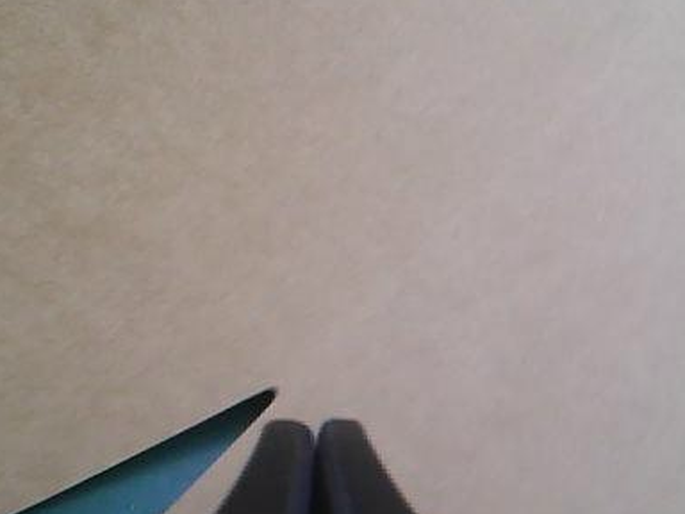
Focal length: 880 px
The distance from the camera to the point at column 118, row 513 is 9.2 in.
The distance from the camera to the point at column 279, row 470 is 4.0 in.
The distance from the camera to the point at column 255, row 500 is 3.7 in.
The distance from the camera to the point at column 74, row 495 is 9.2 in.
The distance from the camera to the point at column 188, row 477 is 9.4 in.
The distance from the camera to the point at column 56, row 413 is 9.2 in.
The range from the camera to the point at column 45, row 489 is 8.9 in.
